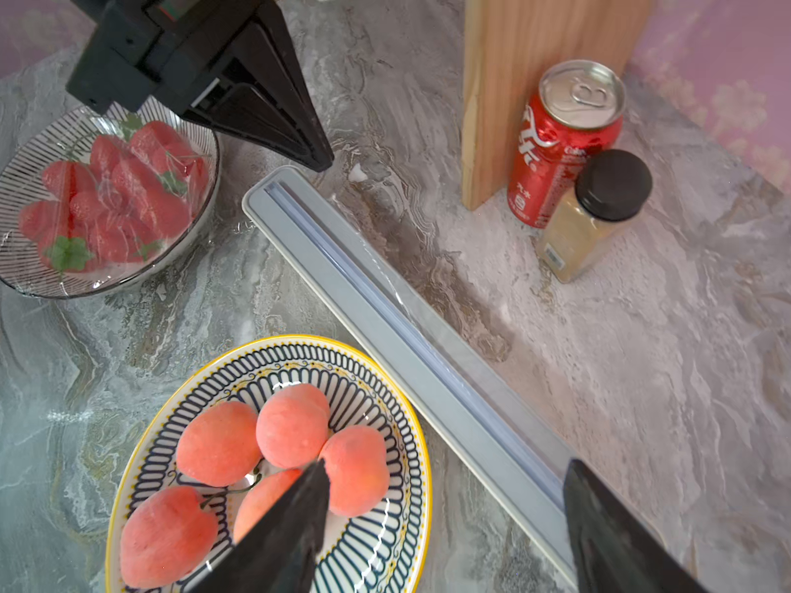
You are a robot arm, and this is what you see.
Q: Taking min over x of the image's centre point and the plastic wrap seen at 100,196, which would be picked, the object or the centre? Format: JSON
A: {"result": "the object"}
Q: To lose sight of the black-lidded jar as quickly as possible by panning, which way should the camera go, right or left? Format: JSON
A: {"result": "left"}
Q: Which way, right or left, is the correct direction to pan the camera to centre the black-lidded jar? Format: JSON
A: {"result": "right"}
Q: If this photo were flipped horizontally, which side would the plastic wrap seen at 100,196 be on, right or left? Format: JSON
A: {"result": "right"}
